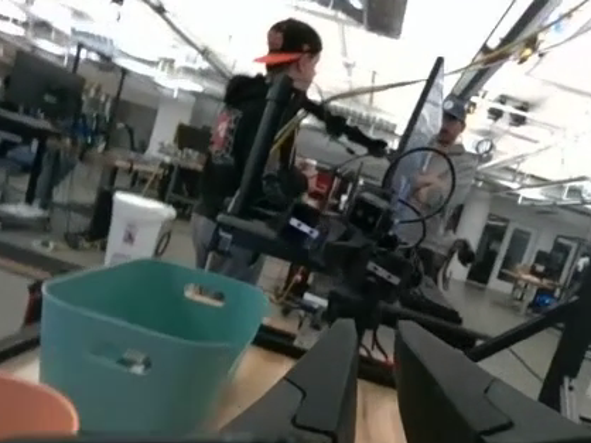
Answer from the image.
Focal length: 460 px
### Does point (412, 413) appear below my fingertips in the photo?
yes

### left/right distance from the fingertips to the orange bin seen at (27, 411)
left: 178 millimeters

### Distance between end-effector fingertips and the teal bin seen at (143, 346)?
323 millimeters

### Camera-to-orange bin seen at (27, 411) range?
247 millimeters

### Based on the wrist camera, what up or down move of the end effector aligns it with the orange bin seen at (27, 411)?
down: 106 millimeters

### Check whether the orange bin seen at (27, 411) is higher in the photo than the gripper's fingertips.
no

